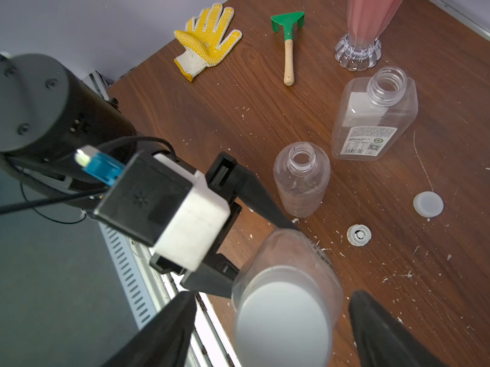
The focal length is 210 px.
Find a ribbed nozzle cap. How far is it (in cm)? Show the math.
Location: (358, 235)
Opposite edges: (346, 235), (371, 235)
Size in pixels = 371 − 346 = 25 px
True size ≈ 3.9 cm
Distance = focal length × true size ÷ size in pixels = 210 × 3.9 ÷ 25 = 32.8 cm
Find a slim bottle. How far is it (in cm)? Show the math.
Location: (301, 181)
Opposite edges: (273, 169), (326, 187)
Size in pixels = √((326 − 273)² + (187 − 169)²) = 56 px
True size ≈ 7.1 cm
Distance = focal length × true size ÷ size in pixels = 210 × 7.1 ÷ 56 = 26.6 cm
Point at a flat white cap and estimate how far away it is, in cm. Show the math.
Location: (427, 204)
Opposite edges: (414, 209), (442, 199)
Size in pixels = √((442 − 414)² + (209 − 199)²) = 30 px
True size ≈ 4.8 cm
Distance = focal length × true size ÷ size in pixels = 210 × 4.8 ÷ 30 = 33.6 cm
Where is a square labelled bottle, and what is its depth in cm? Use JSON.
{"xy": [373, 117], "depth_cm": 26.7}
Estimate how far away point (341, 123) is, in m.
0.301
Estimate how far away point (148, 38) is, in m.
0.541
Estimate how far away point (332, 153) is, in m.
0.379
